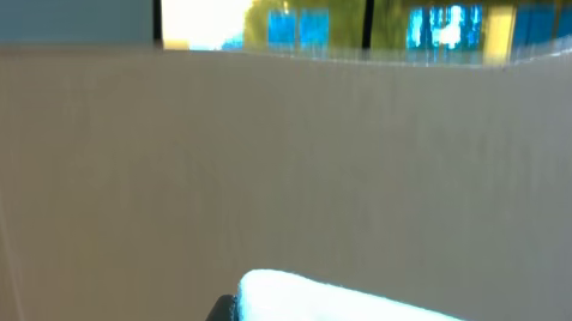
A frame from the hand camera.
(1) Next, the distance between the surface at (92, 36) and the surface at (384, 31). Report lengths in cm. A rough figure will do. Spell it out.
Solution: One hundred seventy-four centimetres.
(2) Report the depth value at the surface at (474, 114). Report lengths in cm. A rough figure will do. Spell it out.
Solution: Twenty-nine centimetres.
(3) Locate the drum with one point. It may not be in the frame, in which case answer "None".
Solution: None
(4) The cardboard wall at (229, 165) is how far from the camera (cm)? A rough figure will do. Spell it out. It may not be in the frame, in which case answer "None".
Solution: Thirty-three centimetres.
